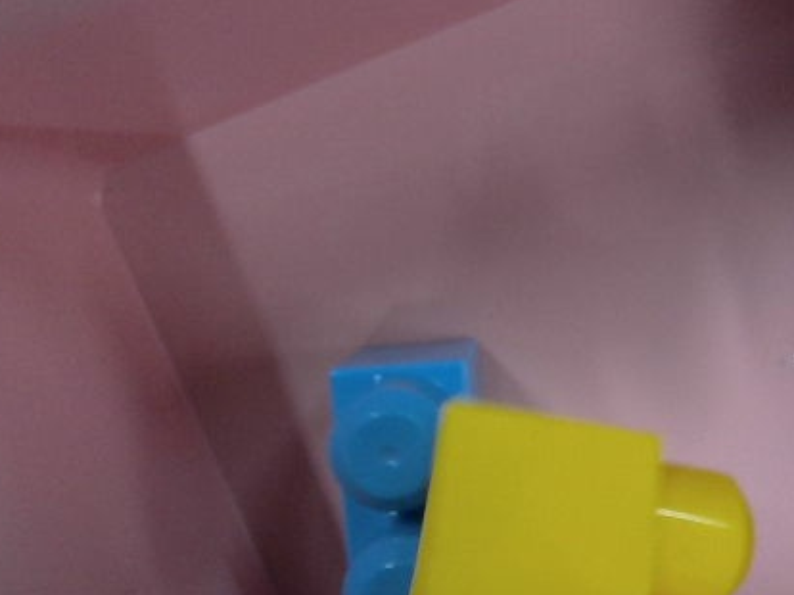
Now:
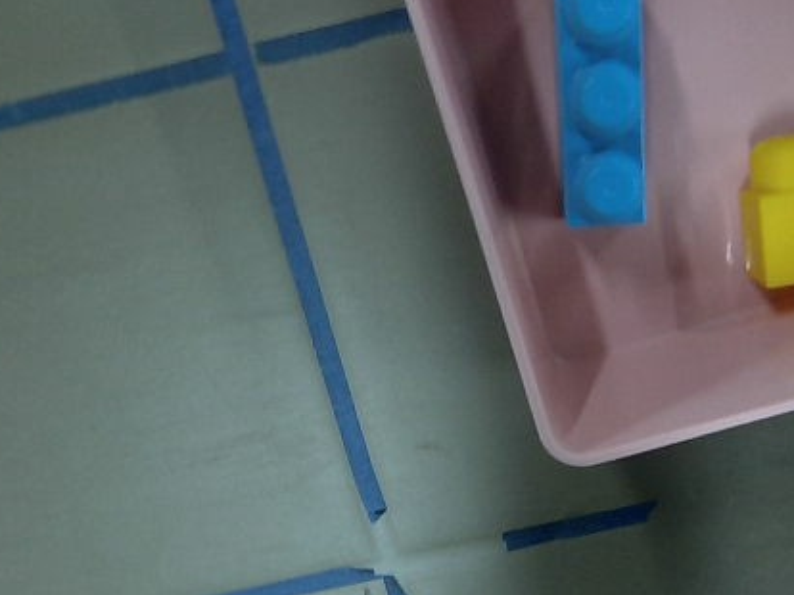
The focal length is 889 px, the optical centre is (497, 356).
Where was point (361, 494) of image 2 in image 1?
out of view
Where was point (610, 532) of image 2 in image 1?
out of view
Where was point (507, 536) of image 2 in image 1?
out of view
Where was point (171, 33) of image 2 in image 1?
out of view
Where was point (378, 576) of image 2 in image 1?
out of view
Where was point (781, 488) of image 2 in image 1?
out of view
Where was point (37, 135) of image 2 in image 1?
out of view
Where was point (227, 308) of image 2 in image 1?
out of view
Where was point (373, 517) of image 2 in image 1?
out of view
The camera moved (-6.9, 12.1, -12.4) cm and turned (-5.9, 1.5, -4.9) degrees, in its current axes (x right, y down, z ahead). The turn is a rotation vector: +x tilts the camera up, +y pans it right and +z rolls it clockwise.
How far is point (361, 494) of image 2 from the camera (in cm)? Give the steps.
Match in image 1: out of view, so can't triangulate
Depth by eye ~ 41.6 cm
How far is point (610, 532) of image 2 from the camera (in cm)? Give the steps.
Match in image 1: out of view, so can't triangulate
Depth by eye ~ 42.2 cm
